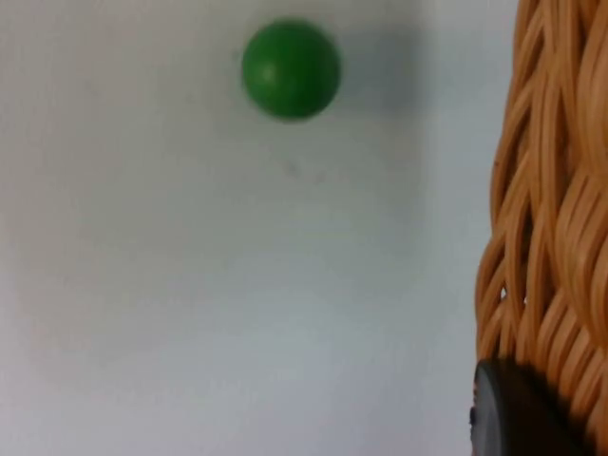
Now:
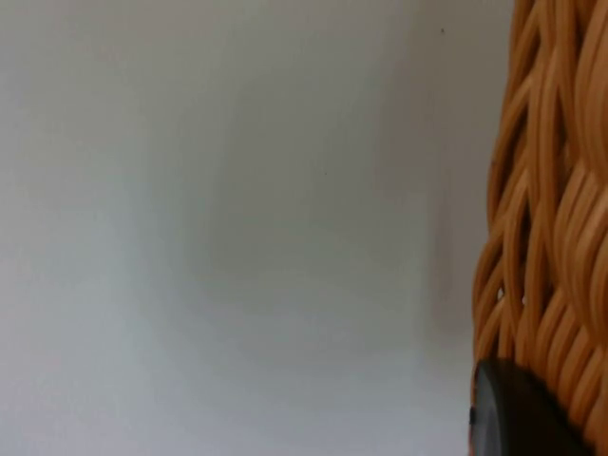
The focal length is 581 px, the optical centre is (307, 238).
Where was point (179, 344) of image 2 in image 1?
out of view
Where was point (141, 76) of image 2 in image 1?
out of view
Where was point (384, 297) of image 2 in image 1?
out of view
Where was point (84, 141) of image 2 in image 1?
out of view
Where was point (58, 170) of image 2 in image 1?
out of view
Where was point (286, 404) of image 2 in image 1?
out of view
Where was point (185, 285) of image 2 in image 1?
out of view
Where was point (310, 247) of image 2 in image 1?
out of view
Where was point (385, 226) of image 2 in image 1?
out of view
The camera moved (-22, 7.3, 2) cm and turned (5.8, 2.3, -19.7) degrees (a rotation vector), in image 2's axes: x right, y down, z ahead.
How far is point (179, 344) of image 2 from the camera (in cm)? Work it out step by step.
Match in image 1: out of view, so can't triangulate
Estimated depth ≈ 20.1 cm
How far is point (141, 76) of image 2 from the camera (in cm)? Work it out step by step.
Match in image 1: out of view, so can't triangulate
Estimated depth ≈ 17.6 cm
